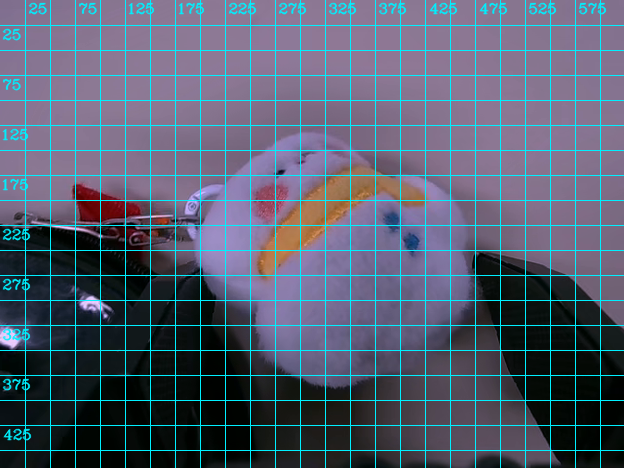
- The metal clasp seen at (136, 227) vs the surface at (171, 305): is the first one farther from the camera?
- yes
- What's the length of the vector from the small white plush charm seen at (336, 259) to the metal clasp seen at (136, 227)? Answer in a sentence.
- The estimated distance from the metal clasp seen at (136, 227) to the small white plush charm seen at (336, 259) is 7.0 centimetres.
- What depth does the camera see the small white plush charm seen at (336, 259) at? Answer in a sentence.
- The small white plush charm seen at (336, 259) is at a depth of 7.8 centimetres.
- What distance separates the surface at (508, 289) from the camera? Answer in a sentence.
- The estimated depth of the surface at (508, 289) from the camera is 8.5 centimetres.
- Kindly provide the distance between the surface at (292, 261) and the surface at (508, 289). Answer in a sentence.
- The 3D distance between the surface at (292, 261) and the surface at (508, 289) comes to 4.9 centimetres.
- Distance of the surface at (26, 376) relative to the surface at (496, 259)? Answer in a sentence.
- The surface at (496, 259) and the surface at (26, 376) are 12.6 centimetres apart.
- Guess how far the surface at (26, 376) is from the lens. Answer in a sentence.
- The distance from the camera to the surface at (26, 376) comes out to 10.3 centimetres.
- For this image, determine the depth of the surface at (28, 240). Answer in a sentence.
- From the lens, the surface at (28, 240) is about 11.0 centimetres away.
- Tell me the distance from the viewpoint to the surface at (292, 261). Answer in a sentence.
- The surface at (292, 261) is at a depth of 8.2 centimetres.
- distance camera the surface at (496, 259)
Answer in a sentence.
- In this image, the depth of the surface at (496, 259) is roughly 9.1 centimetres.
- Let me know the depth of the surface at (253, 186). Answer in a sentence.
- Relative to the camera, the surface at (253, 186) sits at a depth of 9.5 centimetres.
